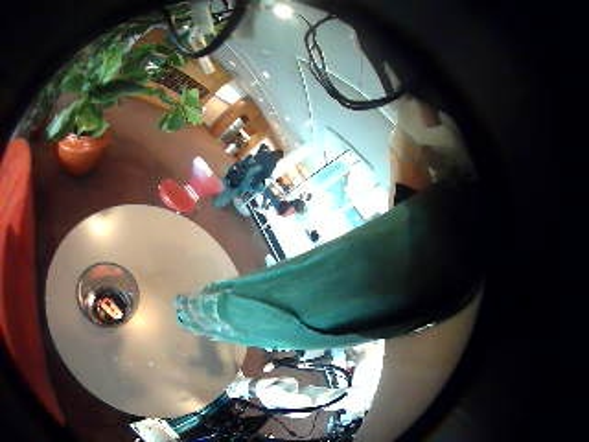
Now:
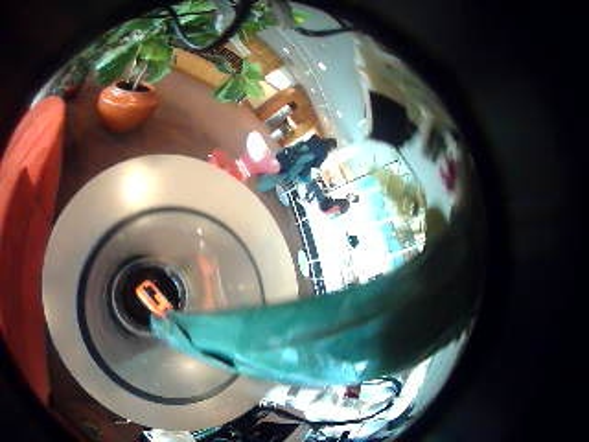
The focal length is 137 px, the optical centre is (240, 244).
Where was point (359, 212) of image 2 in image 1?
[317, 207]
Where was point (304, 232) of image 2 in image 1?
[268, 237]
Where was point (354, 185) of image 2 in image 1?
[309, 182]
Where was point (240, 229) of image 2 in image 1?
[176, 253]
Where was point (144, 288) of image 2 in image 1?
[105, 302]
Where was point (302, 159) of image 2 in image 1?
[251, 171]
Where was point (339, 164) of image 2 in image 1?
[296, 165]
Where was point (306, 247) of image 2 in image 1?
[272, 250]
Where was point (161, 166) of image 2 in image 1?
[109, 219]
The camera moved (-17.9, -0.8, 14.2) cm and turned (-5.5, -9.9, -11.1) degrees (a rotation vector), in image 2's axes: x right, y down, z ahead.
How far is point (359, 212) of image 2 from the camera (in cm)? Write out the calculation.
In image 1: (317, 207)
Lens distortion: too large to triangulate
Depth ≈ 293.5 cm
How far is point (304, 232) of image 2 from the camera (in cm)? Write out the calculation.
In image 1: (268, 237)
Lens distortion: small
Without the rotation = (268, 237) rotated by (5.5, 9.9, 11.1) degrees = (296, 231)
Shift in x = 296 - 304 = -8 px, too small to triangulate
Depth ≈ 316.6 cm
